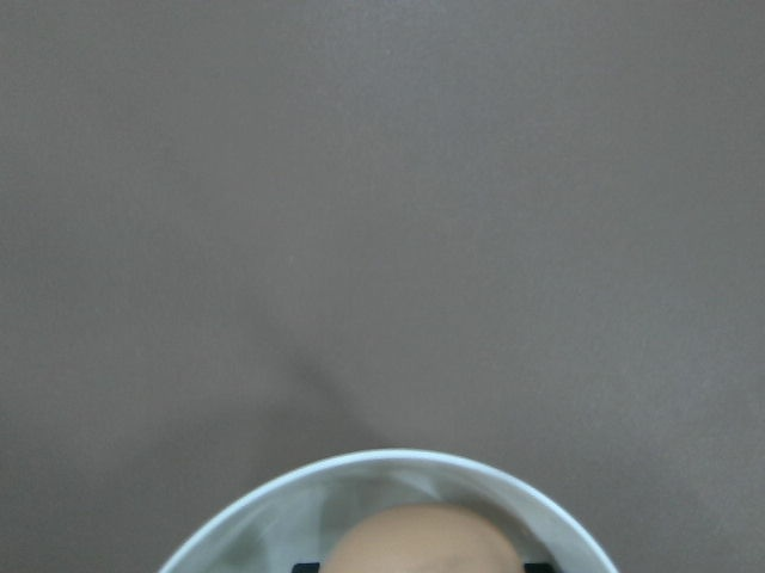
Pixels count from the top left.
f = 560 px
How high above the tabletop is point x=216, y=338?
~0.0 cm
